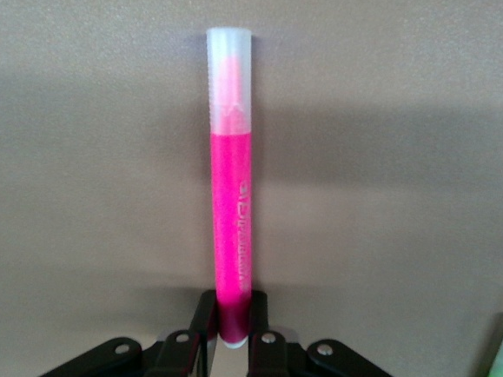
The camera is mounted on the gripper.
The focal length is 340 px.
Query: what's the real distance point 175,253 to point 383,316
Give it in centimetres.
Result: approx. 10.2 centimetres
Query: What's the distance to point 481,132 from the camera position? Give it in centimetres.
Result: approx. 13.0 centimetres
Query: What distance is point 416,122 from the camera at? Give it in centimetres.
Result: approx. 13.0 centimetres
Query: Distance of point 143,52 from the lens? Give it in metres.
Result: approx. 0.125 metres
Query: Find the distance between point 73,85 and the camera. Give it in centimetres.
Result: approx. 13.0 centimetres
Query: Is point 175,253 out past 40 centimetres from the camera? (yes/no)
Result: no
